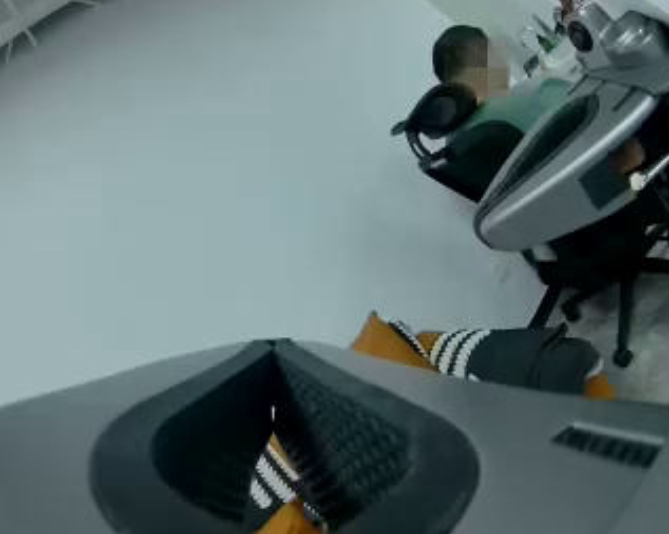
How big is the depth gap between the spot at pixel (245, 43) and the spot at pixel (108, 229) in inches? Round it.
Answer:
8
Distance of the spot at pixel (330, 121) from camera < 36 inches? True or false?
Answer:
False
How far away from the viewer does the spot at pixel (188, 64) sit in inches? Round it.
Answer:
41
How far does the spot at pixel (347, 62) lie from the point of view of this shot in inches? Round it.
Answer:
51
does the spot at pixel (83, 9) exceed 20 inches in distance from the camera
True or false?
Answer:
True
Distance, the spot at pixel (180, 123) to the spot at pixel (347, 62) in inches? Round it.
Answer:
33
